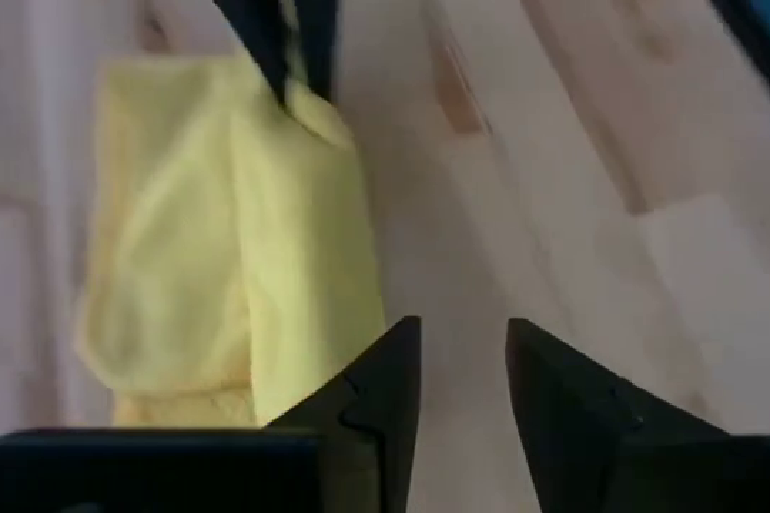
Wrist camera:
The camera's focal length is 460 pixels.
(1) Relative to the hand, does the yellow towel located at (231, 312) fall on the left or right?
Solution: left
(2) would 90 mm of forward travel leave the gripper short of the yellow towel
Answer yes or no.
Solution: no
